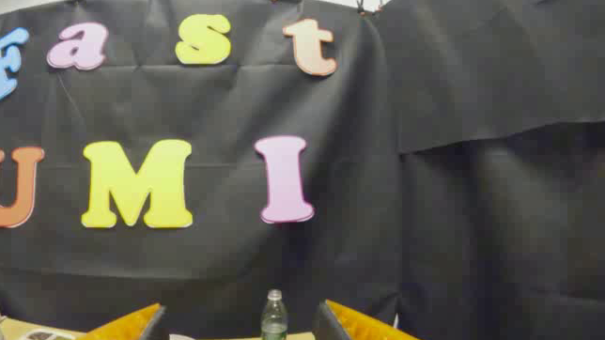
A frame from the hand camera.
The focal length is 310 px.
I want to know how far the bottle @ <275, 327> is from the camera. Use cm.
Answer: ~60.2 cm.
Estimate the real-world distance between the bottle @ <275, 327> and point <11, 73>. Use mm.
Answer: ~1266 mm.
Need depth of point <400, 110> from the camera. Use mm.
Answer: ~1094 mm.
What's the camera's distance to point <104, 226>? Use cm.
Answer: ~74.7 cm.
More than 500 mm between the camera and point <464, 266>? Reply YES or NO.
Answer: YES.
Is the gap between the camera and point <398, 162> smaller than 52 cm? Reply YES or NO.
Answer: NO.
